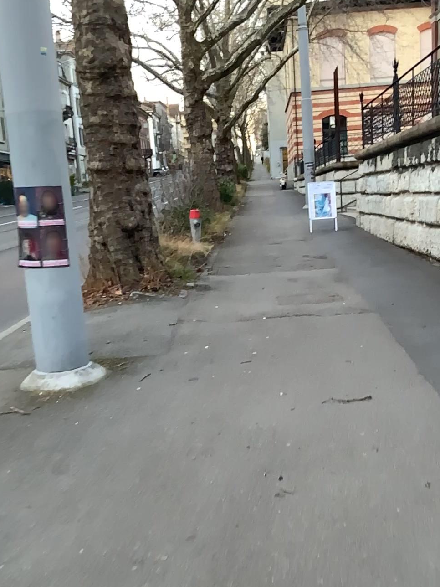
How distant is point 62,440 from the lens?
4.40 metres

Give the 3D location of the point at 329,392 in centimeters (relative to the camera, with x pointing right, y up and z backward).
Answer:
(73, -66, -479)

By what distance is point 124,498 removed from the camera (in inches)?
138

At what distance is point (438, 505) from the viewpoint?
3133mm

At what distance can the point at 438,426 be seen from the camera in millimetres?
4049

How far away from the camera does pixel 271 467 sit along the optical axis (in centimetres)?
369

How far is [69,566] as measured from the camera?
9.63ft

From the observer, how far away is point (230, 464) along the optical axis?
379cm

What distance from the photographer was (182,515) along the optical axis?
10.7 feet

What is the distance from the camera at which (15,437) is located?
4.54 m
